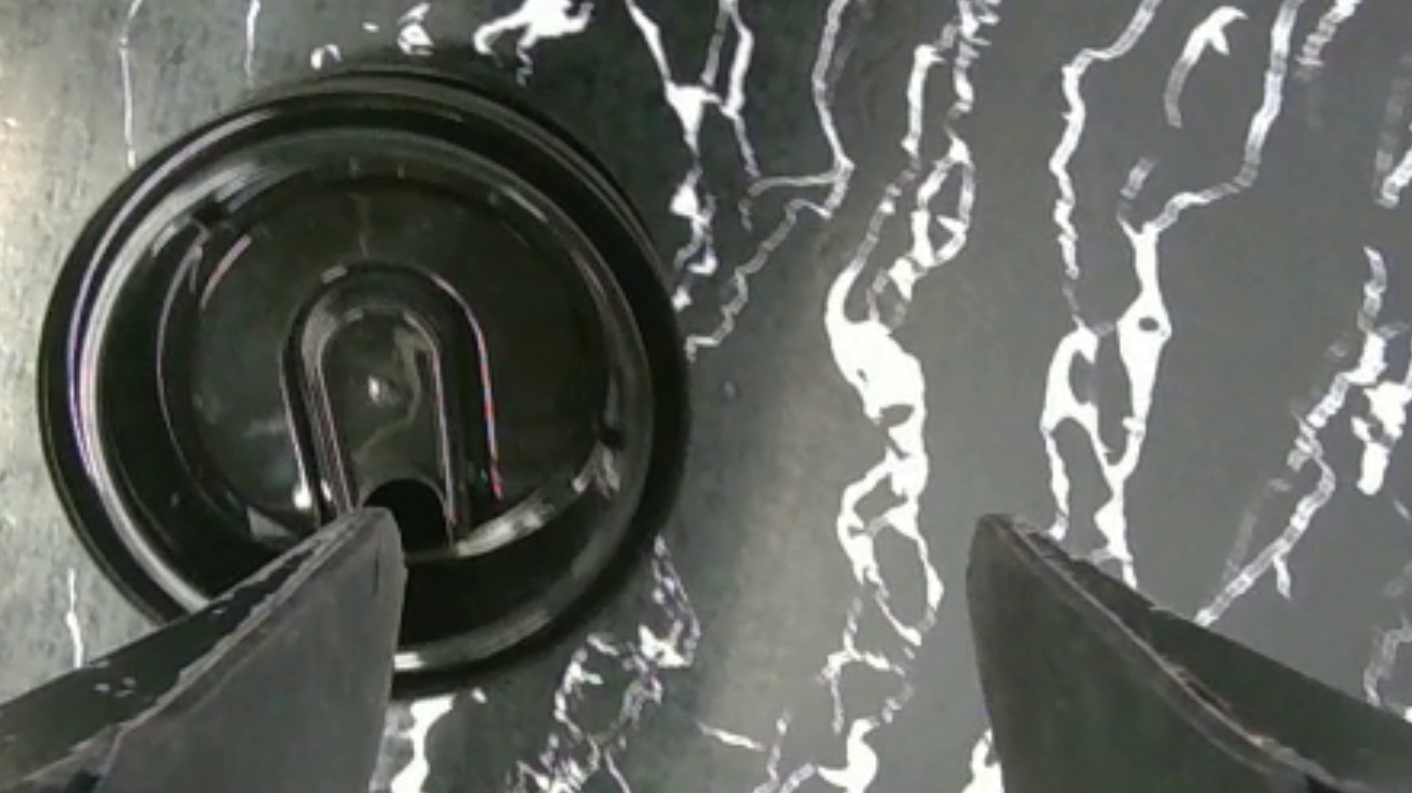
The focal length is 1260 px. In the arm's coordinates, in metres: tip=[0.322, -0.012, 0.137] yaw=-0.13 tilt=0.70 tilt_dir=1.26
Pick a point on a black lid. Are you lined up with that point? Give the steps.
Black lid: pixel (373, 290)
Where the gripper would land if it went straight down: (652, 470)
Offset right in the image ≈ -0.040 m
Offset up in the image ≈ 0.025 m
Image right, in the arm's axes = (cos(yaw), sin(yaw)) = (cos(-0.13), sin(-0.13)) = (0.992, -0.130)
Image up, in the arm's axes = (-sin(yaw), cos(yaw)) = (0.130, 0.992)
Move = offset right × image right + offset up × image up = -0.040 × (0.992, -0.130) + 0.025 × (0.130, 0.992) = (-0.036, 0.030) m
New position = tip + move = (0.322, -0.012) + (-0.036, 0.030) = (0.286, 0.018) m
Distance to move = √((-0.036)² + 0.030²) = 0.047 m
Lined up (within 0.02 m)? 0.047 ≥ 0.02, so no
